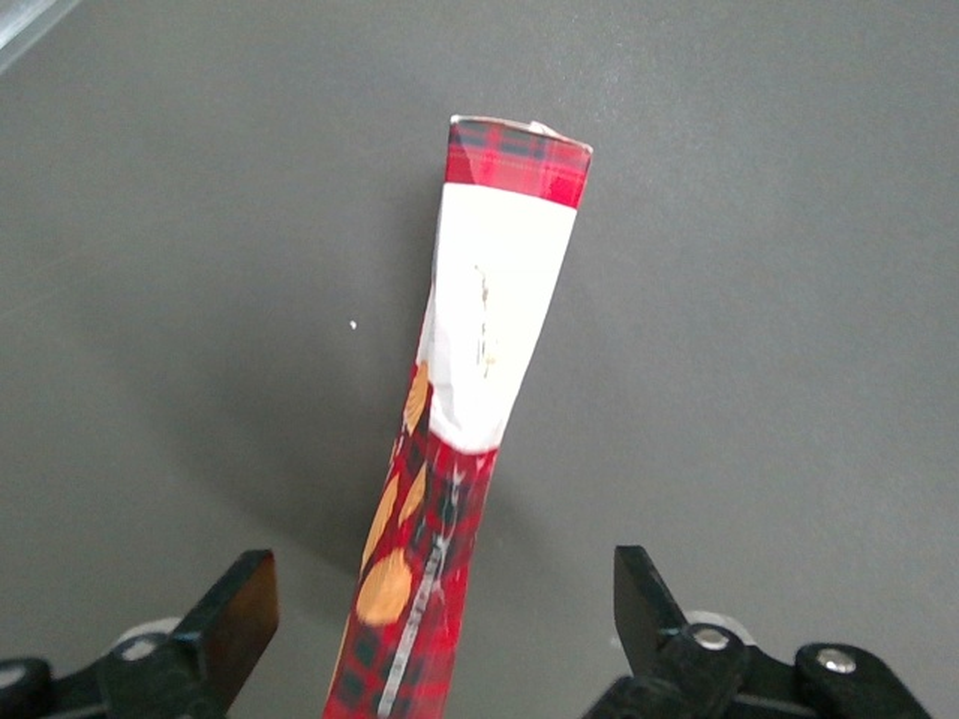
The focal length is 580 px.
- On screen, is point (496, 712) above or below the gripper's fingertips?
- below
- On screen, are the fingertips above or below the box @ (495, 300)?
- below
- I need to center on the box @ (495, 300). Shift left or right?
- right
